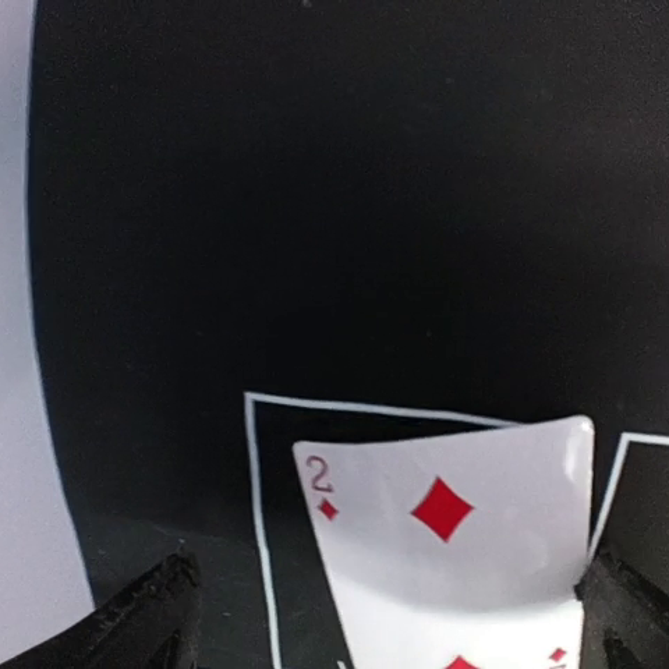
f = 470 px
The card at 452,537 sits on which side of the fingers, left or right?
right
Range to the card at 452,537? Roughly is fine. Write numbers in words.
nine centimetres
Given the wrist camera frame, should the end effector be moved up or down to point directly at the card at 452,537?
up
